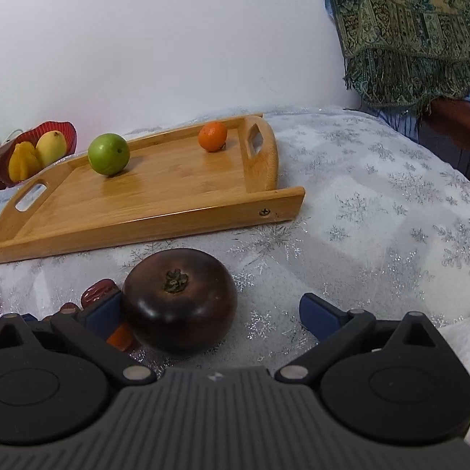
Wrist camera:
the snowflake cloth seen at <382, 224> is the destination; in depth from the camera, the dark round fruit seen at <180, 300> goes farther
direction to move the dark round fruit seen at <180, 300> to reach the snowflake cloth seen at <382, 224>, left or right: right
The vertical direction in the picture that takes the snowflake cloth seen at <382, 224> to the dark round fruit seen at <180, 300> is down.
